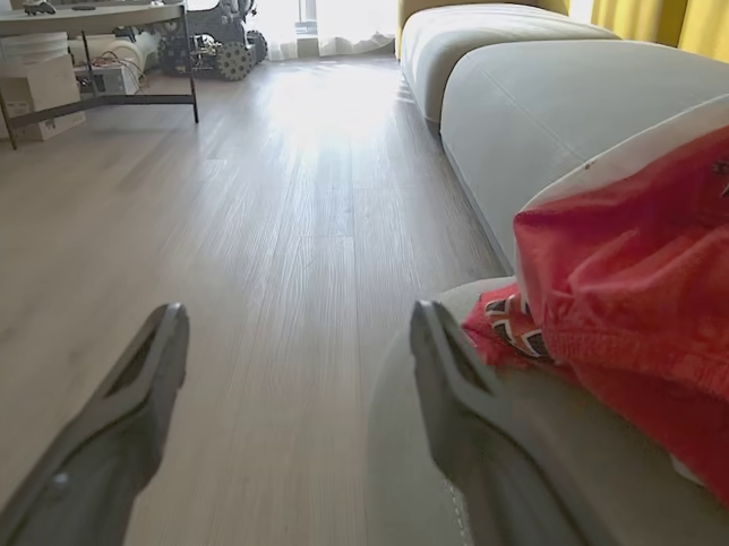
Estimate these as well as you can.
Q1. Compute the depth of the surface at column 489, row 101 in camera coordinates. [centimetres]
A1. 119.8 cm

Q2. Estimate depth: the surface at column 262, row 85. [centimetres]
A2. 295.8 cm

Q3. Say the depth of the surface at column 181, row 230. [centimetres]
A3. 138.8 cm

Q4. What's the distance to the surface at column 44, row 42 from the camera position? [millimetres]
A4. 2123 mm

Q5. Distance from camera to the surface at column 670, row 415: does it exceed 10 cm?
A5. yes

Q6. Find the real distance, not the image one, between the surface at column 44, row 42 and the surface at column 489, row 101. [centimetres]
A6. 192.8 cm

